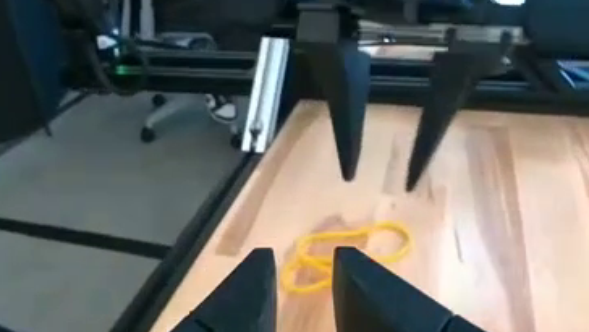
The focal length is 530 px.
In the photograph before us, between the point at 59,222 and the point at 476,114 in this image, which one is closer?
the point at 476,114

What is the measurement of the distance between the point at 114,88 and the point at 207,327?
1.796 feet

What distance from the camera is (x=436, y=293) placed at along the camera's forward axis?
0.283 meters

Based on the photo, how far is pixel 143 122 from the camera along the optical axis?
253.5cm

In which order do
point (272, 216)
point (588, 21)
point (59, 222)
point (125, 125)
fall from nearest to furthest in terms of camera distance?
point (588, 21), point (272, 216), point (59, 222), point (125, 125)

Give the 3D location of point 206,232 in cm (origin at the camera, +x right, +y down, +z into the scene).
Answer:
(-5.7, 4.3, 33.7)

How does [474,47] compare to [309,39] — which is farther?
[309,39]

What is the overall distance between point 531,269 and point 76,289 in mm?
1501

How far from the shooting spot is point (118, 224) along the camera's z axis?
5.914 feet

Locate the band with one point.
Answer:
(360,234)

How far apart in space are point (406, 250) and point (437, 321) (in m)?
0.248

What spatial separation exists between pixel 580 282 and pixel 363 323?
0.816 ft

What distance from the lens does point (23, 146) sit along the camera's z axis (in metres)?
2.381

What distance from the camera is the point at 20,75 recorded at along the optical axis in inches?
94.72

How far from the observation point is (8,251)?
1712 mm

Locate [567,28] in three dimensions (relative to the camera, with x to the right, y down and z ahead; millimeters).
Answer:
(108, -55, 219)

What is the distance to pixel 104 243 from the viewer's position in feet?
5.649

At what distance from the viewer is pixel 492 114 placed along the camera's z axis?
47.0 cm
